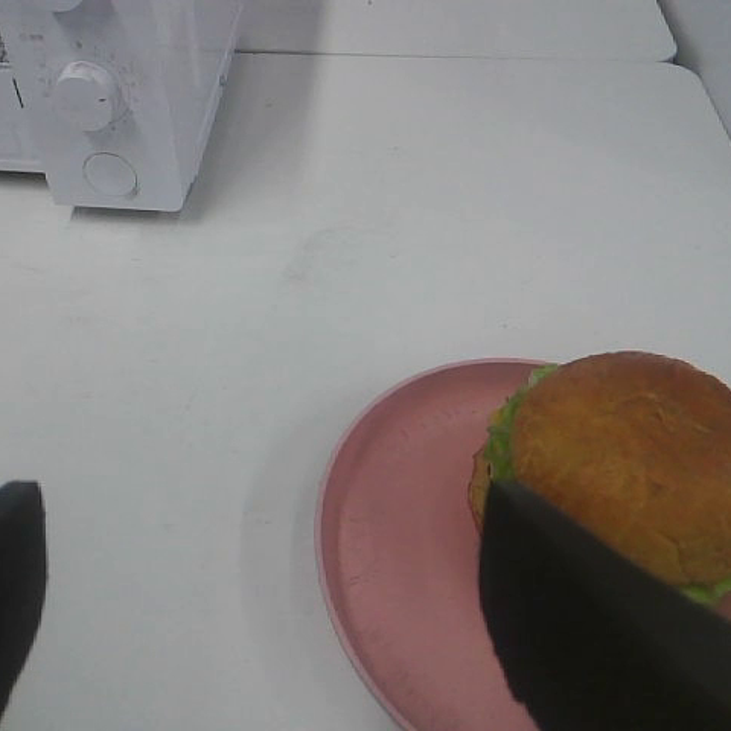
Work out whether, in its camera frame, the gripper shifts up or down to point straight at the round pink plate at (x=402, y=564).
Down.
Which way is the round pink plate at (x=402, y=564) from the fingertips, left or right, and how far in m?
Right by 0.070 metres.
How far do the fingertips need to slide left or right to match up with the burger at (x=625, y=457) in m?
Right by 0.138 metres.
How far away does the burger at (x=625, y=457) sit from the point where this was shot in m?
0.288 metres.
